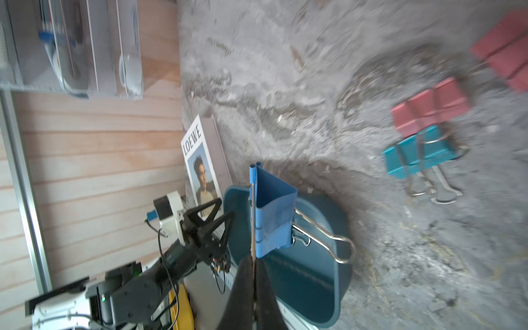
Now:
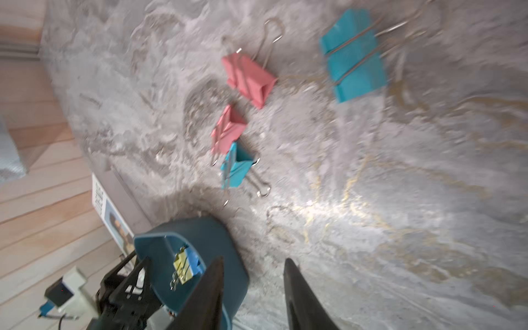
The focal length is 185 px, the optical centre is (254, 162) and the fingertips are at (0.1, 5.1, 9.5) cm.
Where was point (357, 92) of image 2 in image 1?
out of view
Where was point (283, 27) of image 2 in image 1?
out of view
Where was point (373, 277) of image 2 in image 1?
out of view
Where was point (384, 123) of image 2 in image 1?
out of view
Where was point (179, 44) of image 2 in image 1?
out of view
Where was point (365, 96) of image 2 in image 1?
out of view
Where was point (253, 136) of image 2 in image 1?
[471, 127]
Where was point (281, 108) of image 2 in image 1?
out of view
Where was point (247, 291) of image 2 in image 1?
[345, 292]
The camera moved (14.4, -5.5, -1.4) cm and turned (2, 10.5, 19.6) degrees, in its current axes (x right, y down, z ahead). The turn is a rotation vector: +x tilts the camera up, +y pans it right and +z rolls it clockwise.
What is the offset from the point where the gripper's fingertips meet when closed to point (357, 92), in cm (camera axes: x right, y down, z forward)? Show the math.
Match in image 1: out of view, so can't triangulate
Depth by eye ≈ 13.8 cm
Right of the camera ≈ 7.8 cm
Down from the camera ≈ -4.9 cm
From the fingertips = (right, down, depth) − fingertips = (7.8, -4.9, 13.8) − (0.1, 5.1, 9.5) = (7.7, -10.0, 4.3) cm
If I closed now, would that point be between the fingertips? no
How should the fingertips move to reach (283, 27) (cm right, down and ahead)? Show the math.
Match in image 1: out of view, so can't triangulate
Depth by eye ≈ 16.4 cm
Right of the camera ≈ 2.6 cm
Down from the camera ≈ -11.3 cm
From the fingertips = (right, down, depth) − fingertips = (2.6, -11.3, 16.4) − (0.1, 5.1, 9.5) = (2.5, -16.4, 6.9) cm
If I closed now, would that point be between the fingertips? no
